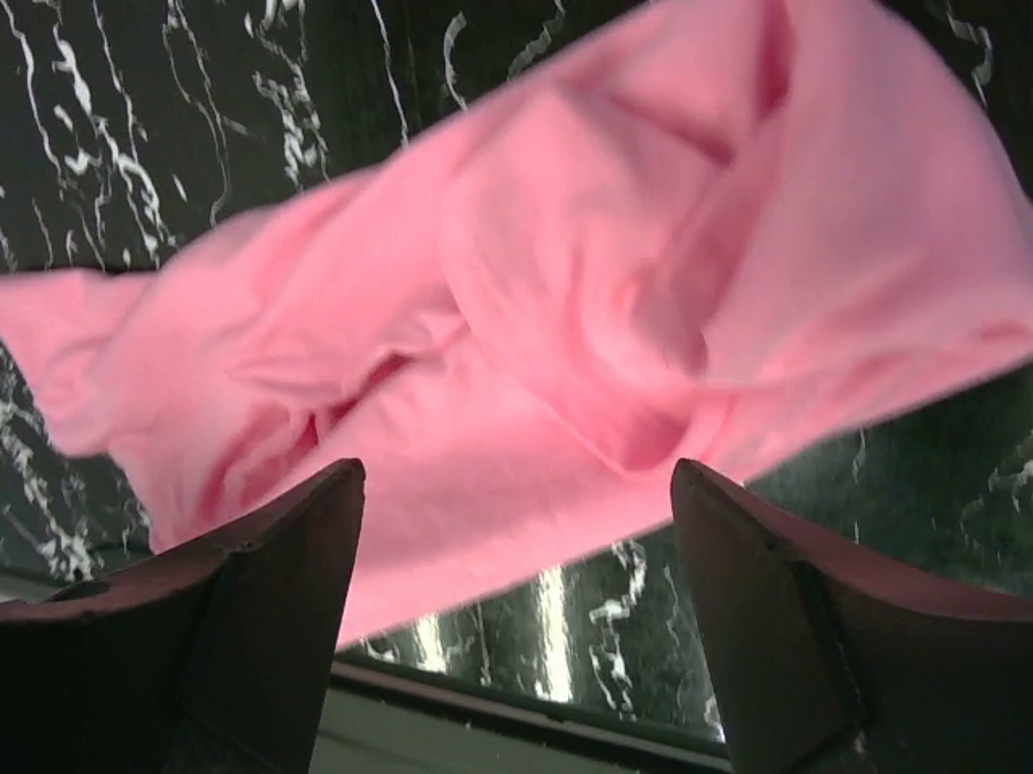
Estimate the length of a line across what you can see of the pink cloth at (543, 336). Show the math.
True span ≈ 17.4 cm
Opposite edges: (451, 117), (628, 536)
Apparent span = √((628 − 451)² + (536 − 117)²) = 455 px
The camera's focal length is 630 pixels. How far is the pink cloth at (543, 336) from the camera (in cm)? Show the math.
Depth = focal length × true span ÷ apparent span = 630 × 17.4 ÷ 455 = 24.1 cm
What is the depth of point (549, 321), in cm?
23.5
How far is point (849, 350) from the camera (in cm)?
17.9
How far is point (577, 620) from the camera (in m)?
0.329
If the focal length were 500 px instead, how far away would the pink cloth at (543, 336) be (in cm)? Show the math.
Depth = focal length × true span ÷ apparent span = 500 × 17.4 ÷ 455 = 19.1 cm
